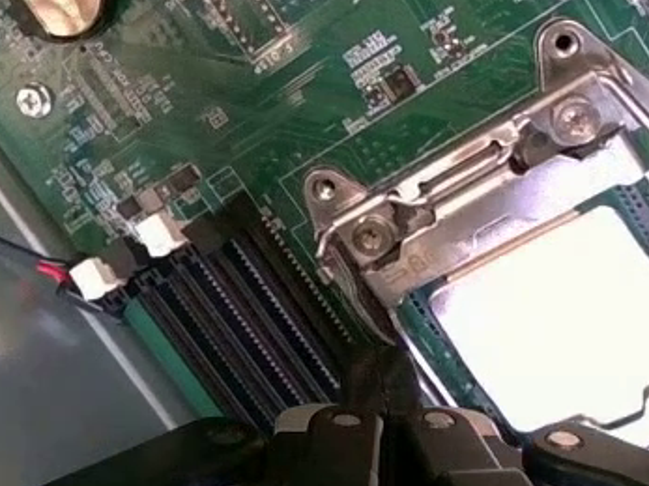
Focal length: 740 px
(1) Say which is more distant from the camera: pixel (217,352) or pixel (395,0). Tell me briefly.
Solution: Looks like pixel (217,352).
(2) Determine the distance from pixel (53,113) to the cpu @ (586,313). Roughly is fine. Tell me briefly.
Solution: 0.12 meters or so.
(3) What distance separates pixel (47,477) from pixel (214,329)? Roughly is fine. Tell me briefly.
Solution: ~0.05 meters
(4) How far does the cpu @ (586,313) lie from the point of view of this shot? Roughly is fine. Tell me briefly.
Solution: Depth: 0.15 meters.
